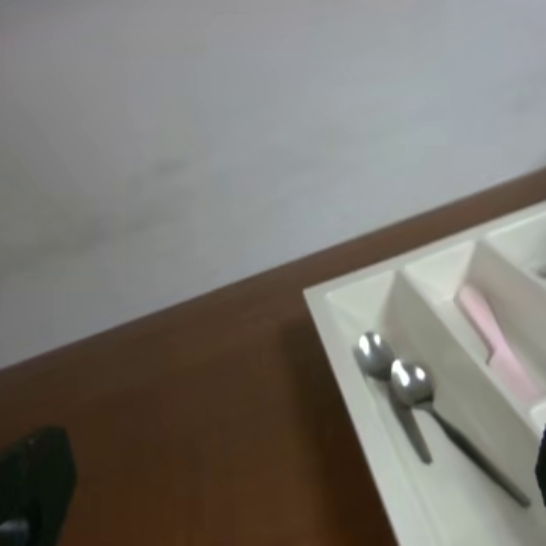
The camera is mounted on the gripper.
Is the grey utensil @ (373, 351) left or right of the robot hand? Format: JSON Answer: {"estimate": "right"}
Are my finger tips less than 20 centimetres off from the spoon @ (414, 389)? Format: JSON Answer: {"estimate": false}
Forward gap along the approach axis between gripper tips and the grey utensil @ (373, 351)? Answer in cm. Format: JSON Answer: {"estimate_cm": 27}
